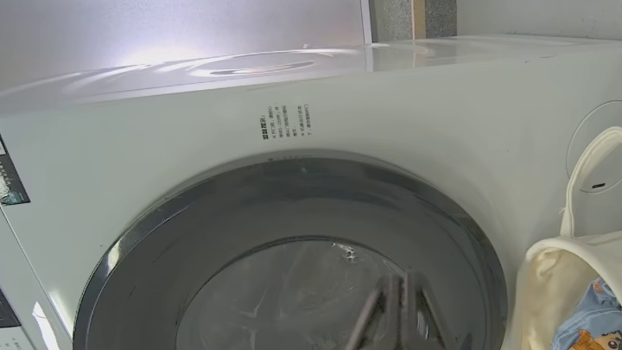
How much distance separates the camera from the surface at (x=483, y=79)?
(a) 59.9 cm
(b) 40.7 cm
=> (b) 40.7 cm
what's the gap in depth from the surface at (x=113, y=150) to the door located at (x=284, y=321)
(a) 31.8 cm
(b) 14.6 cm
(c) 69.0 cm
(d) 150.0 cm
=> (b) 14.6 cm
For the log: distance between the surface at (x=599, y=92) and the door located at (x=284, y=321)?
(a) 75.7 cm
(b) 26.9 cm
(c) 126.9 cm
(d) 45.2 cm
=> (d) 45.2 cm
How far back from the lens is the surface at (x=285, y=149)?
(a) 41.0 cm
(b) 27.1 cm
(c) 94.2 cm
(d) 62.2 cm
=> (a) 41.0 cm
